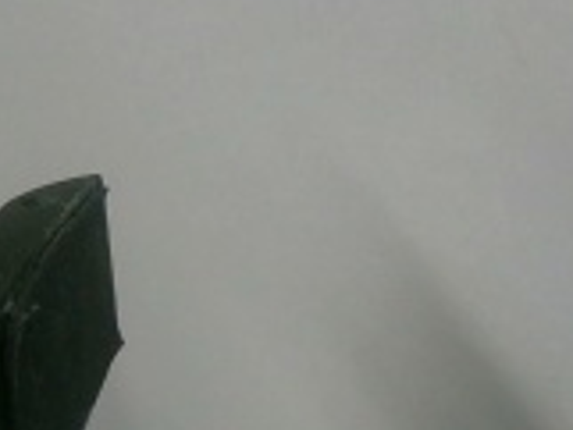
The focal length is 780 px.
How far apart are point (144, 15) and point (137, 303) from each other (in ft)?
0.286

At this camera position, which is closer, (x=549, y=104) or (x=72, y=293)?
(x=72, y=293)

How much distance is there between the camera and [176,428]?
0.153 meters

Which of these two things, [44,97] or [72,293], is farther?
[44,97]

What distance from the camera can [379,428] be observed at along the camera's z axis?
14.4 cm

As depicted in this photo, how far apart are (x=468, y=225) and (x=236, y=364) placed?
0.056 meters

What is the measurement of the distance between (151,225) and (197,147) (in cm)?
2.3

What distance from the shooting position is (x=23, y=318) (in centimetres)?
7.5

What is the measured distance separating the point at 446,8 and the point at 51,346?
5.70 inches

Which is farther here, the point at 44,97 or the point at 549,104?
the point at 44,97

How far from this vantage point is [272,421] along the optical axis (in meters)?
0.149

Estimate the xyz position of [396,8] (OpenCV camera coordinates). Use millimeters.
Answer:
(28, -52, 197)

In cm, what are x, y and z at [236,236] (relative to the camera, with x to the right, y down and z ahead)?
(-1.1, 0.5, 17.3)

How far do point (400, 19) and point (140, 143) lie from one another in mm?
72

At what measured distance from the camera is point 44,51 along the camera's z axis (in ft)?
0.712

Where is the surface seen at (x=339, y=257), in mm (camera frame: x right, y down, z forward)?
(12, 9, 164)

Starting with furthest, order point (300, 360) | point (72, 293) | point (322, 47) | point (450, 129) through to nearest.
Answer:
point (322, 47)
point (450, 129)
point (300, 360)
point (72, 293)

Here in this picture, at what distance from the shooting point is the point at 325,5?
20.3 cm

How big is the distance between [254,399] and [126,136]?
7.8cm

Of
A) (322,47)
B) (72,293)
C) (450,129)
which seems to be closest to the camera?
(72,293)

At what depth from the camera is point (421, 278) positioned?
0.517 ft

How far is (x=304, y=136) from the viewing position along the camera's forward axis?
18.3cm

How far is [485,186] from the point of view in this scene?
6.50 inches
